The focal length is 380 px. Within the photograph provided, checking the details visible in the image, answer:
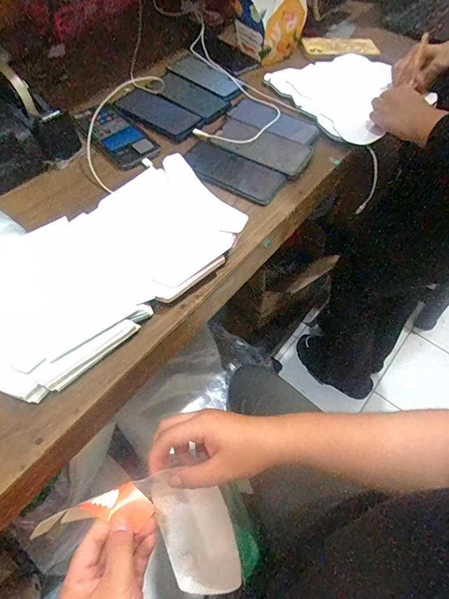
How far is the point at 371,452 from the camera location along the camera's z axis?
0.357 meters

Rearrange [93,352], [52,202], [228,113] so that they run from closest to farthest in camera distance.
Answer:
[93,352]
[52,202]
[228,113]

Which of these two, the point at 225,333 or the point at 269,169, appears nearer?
the point at 269,169

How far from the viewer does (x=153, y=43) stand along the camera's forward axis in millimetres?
761

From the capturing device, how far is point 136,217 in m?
0.507

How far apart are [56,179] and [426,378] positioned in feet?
3.909

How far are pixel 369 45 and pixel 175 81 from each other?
434mm

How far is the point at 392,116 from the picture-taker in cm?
61.1

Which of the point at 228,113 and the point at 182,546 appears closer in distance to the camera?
the point at 182,546

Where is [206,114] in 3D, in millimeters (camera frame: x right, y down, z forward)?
(-31, -323, 666)

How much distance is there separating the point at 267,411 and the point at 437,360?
83.3 centimetres

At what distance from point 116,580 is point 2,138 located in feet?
1.783

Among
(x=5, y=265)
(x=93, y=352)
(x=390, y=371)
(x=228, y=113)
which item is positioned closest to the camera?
(x=93, y=352)

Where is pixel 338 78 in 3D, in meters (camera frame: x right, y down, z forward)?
(0.222, -0.432, 0.744)

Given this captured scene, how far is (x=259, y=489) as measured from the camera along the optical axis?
0.430 meters

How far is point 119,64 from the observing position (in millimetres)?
748

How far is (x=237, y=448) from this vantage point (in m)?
0.344

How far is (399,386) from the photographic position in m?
1.211

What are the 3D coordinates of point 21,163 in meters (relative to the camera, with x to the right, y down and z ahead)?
(-0.292, -0.195, 0.547)

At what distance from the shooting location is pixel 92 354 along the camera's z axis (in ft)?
1.312

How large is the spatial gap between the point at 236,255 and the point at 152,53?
531mm

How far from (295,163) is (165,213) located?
0.235 meters

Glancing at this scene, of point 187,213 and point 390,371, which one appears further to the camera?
point 390,371
